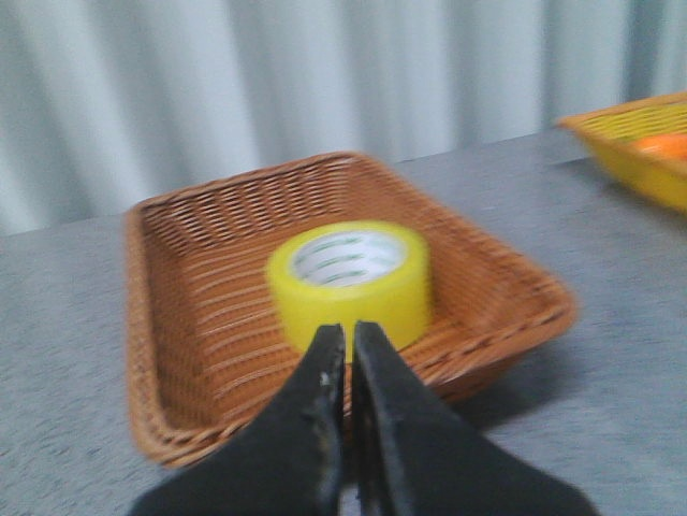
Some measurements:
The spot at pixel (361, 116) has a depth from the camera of 69.9 cm.
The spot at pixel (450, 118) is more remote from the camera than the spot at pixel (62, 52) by 13.0 cm.
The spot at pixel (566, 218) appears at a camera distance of 50.0 cm.
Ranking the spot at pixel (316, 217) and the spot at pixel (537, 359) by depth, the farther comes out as the spot at pixel (316, 217).
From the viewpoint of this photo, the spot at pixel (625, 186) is 54.5 cm away.
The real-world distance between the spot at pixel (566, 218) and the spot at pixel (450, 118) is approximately 26.5 cm.
